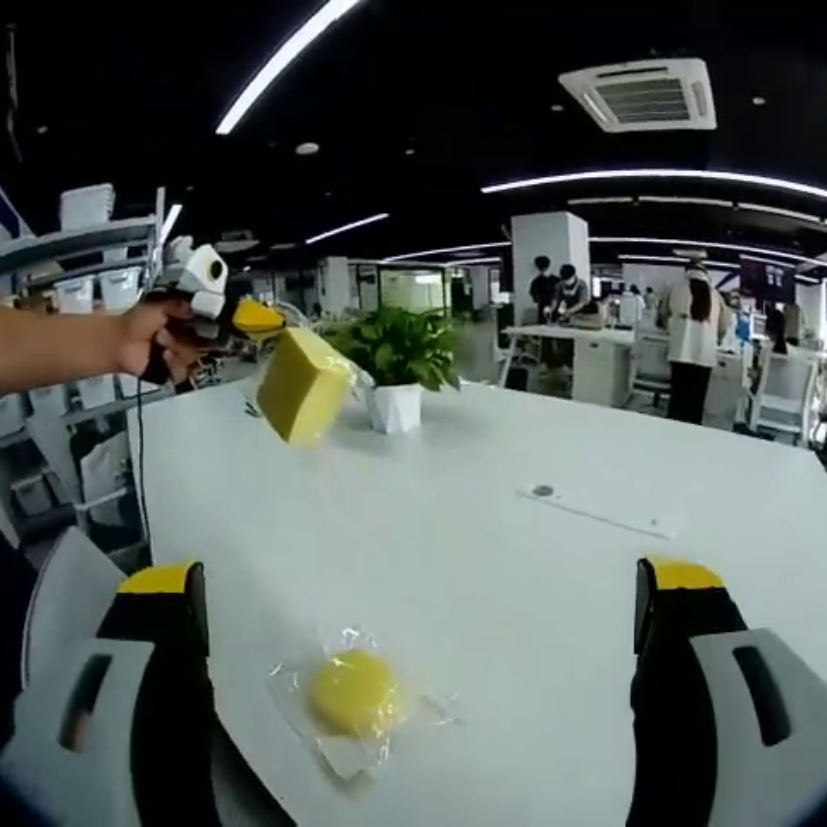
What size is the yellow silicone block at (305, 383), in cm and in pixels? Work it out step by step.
Physical size ≈ 8.9 cm
Edges: (279, 434), (326, 342)
Apparent size = √((326 − 279)² + (434 − 342)²) = 103 px
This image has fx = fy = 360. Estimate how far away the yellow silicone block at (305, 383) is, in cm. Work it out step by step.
Depth = focal length × physical size ÷ apparent size = 360 × 8.9 ÷ 103 = 31.1 cm
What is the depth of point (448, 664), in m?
0.299
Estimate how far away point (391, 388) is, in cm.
86.6
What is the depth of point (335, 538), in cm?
51.8
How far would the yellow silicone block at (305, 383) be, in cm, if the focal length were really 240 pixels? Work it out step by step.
Depth = focal length × physical size ÷ apparent size = 240 × 8.9 ÷ 103 = 20.7 cm
